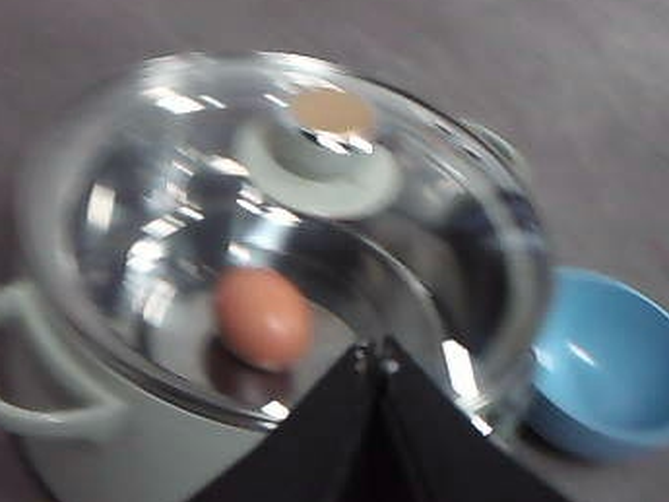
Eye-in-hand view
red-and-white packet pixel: no red-and-white packet visible
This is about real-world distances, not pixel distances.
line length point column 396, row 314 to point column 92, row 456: 7.3in
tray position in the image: no tray visible
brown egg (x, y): column 266, row 318
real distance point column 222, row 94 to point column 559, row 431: 9.9in
